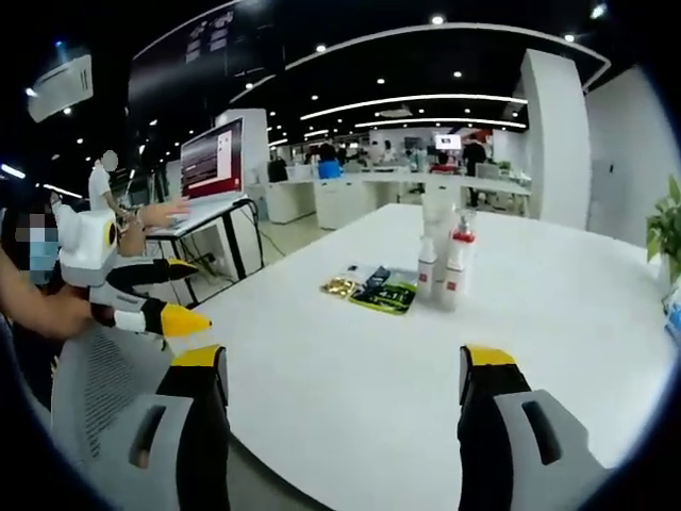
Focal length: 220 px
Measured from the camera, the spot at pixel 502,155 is 3.97 m away.
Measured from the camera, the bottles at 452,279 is 0.33 m away.
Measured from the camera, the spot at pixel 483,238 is 0.67 m away.
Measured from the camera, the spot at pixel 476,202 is 3.63 m away.
